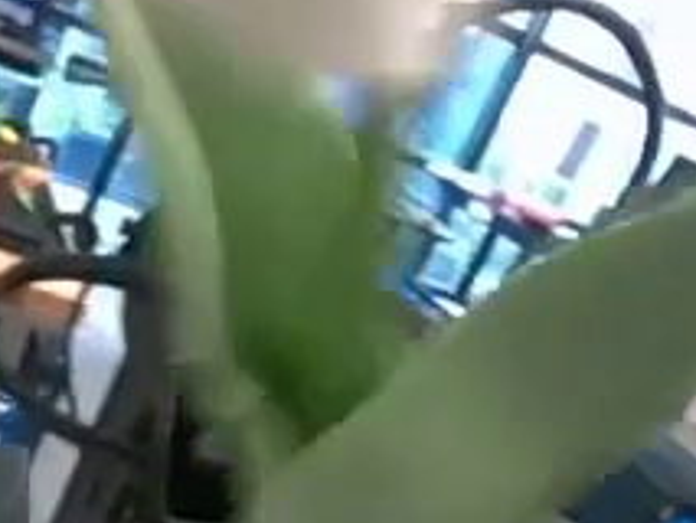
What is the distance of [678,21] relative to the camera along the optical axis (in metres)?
4.639

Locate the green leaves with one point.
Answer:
(527,364)

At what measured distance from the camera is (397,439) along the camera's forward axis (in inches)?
3.46

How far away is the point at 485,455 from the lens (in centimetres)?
8.6

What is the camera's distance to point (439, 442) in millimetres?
87

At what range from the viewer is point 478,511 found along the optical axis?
0.087m

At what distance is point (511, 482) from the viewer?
0.281 ft

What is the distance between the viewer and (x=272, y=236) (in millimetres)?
97
